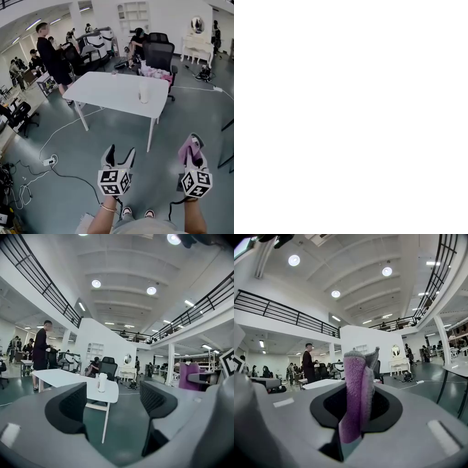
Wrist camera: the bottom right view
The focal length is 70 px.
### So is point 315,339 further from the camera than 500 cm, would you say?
nope

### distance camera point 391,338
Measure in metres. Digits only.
3.409

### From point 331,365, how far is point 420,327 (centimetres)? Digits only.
637.0

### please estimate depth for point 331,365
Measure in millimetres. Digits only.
3654

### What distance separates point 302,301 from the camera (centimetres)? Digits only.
310.6

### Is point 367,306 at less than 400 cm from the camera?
nope

